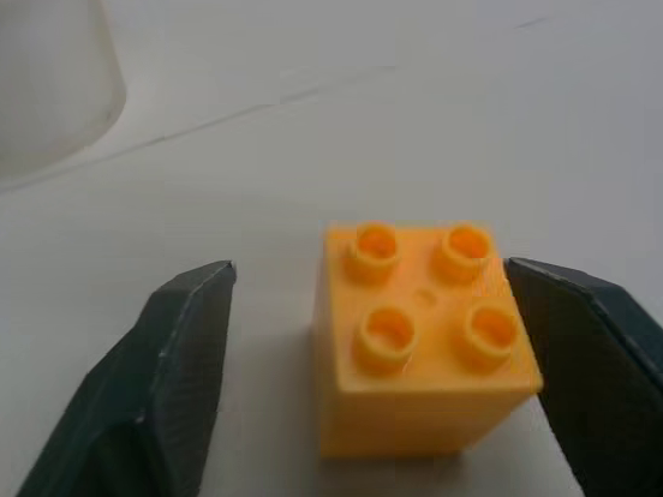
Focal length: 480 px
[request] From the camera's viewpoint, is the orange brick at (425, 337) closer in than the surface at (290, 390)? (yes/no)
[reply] yes
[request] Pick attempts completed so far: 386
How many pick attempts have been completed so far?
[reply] 386 pick attempts
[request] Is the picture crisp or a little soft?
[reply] A little soft and blurry
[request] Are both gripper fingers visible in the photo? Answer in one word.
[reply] Yes
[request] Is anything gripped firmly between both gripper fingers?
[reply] No, the left finger is clear of the block
